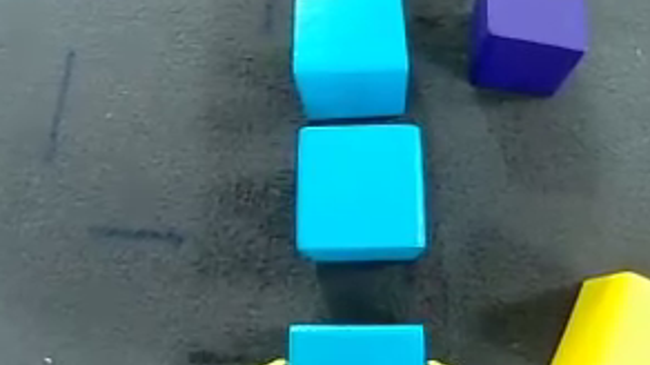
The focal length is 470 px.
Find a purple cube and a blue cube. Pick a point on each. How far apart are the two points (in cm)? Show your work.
Purple cube: pixel (528, 18), depth ≈ 12.1 cm
Blue cube: pixel (361, 170), depth ≈ 11.2 cm
Gap across the image ≈ 6.5 cm
Depth gap = 12.1 - 11.2 = 0.9 cm
Distance = √(gap across the image² + depth gap²) = √(6.5² + 0.9²) = 6.6 cm
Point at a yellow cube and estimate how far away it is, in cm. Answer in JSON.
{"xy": [628, 346], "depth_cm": 9.7}
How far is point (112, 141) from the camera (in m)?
0.15
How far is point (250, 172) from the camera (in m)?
0.14
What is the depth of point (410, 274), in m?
0.13
